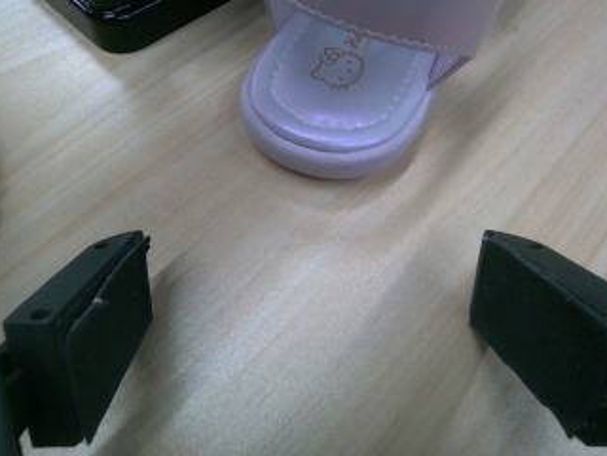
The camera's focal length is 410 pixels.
farther from lens, pixel (x=444, y=65) or pixel (x=12, y=261)	pixel (x=444, y=65)
